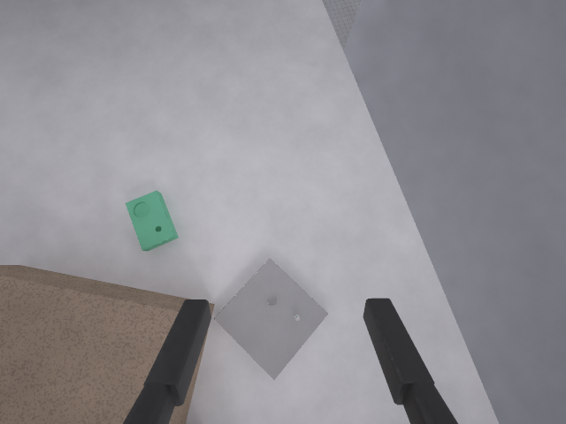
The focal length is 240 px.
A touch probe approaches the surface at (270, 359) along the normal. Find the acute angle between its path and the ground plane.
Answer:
90°
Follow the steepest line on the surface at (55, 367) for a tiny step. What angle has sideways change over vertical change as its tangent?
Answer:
90°
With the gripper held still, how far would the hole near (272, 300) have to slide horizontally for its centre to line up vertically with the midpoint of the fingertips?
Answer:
22 mm
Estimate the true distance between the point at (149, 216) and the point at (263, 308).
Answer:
173 mm
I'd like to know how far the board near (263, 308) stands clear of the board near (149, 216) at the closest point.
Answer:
100 mm
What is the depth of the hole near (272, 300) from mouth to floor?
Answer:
4 mm
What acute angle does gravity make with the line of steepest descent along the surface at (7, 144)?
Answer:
90°
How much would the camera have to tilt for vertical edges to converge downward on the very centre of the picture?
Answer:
12°
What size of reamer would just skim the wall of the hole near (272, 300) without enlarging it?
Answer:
11 mm
